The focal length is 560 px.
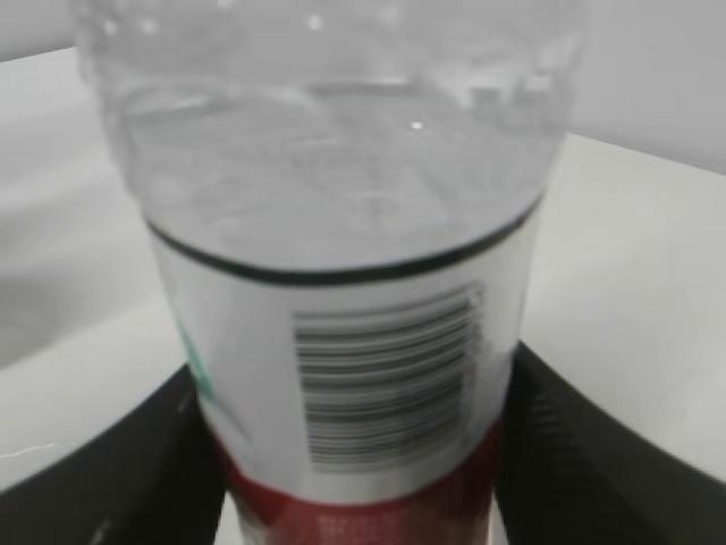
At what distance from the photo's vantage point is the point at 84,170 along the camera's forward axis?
14.69 inches

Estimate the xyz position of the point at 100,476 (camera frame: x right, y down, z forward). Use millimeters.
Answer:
(-33, 28, 70)

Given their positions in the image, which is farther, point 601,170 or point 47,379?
point 601,170

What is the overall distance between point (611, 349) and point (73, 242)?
0.263m

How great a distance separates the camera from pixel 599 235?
0.267 m

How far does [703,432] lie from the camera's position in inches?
6.78

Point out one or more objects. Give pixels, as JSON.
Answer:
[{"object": "bottle", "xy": [353, 342]}]

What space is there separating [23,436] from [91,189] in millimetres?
198

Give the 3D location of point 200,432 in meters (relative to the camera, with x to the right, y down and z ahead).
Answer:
(-0.025, 0.027, 0.086)

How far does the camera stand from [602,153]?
34.2 centimetres

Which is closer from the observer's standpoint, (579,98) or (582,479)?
(582,479)

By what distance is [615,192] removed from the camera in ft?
0.990

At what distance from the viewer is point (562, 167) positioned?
330mm

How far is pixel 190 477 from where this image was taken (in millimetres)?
81

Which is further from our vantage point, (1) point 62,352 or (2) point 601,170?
(2) point 601,170

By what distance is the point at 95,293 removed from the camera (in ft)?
0.836

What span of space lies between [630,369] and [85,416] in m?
0.190

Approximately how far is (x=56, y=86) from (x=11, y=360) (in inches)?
16.44
